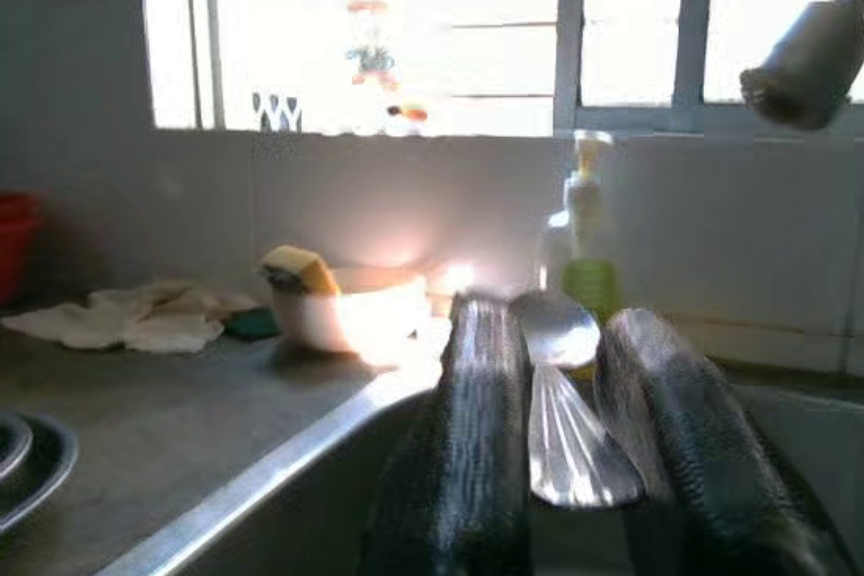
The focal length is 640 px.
What's the sponge seen at (299, 270)'s width?
(A) 3.5 cm
(B) 10.0 cm
(C) 5.9 cm
(A)

